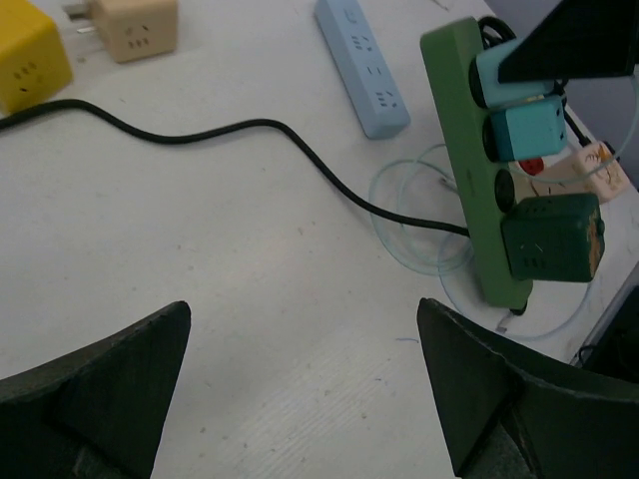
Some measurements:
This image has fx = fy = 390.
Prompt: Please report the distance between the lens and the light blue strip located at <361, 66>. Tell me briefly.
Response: 0.391 m.

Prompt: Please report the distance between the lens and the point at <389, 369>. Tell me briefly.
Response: 0.329 m.

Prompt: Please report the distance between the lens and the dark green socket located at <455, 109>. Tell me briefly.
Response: 0.293 m.

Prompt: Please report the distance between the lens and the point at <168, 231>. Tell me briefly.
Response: 0.303 m.

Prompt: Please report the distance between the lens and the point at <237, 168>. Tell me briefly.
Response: 0.340 m.

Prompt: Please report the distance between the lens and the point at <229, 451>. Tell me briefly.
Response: 0.269 m.

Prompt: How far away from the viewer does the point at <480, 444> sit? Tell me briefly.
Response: Maybe 0.096 m.

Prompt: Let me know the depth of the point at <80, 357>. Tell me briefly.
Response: 0.092 m or so.

